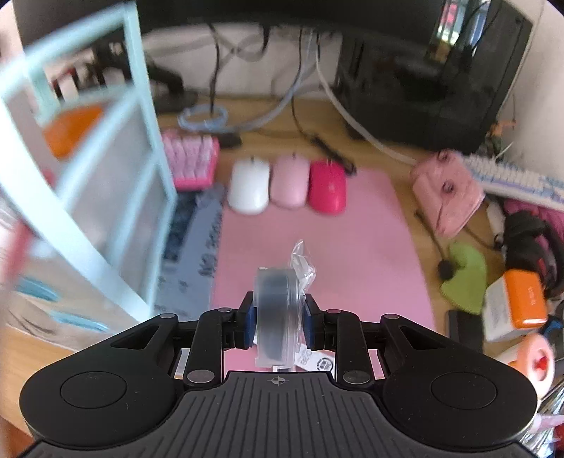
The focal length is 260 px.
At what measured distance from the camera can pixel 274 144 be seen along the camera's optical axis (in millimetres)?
498

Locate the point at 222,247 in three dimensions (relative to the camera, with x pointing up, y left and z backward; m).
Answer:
(-0.016, 0.078, -0.361)

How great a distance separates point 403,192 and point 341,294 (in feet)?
0.824

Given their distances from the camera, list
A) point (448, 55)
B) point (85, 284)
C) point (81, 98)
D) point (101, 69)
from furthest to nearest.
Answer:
point (101, 69) > point (448, 55) > point (81, 98) > point (85, 284)

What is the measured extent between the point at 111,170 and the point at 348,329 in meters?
0.240

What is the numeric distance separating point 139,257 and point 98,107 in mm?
190

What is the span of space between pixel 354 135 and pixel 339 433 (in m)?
0.570

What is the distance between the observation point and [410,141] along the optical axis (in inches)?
20.62

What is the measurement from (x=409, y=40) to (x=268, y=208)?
1.081ft

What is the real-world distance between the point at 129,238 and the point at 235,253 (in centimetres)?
14.7

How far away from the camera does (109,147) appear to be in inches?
7.73

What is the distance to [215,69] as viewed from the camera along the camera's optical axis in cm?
56.0

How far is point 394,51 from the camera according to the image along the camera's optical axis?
0.272 meters

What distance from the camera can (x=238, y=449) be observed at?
3.6 cm

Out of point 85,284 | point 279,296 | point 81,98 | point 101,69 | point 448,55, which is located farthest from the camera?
point 101,69

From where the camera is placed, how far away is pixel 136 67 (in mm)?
212

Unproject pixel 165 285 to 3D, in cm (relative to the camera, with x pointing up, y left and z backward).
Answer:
(-6.6, 14.9, -32.2)

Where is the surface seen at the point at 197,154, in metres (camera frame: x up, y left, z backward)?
(0.142, 0.143, -0.431)

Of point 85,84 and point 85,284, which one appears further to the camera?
point 85,84

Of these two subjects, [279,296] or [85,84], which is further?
[85,84]

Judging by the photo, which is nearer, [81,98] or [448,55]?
[81,98]

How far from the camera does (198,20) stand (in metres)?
0.231

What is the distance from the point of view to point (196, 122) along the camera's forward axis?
21.01 inches
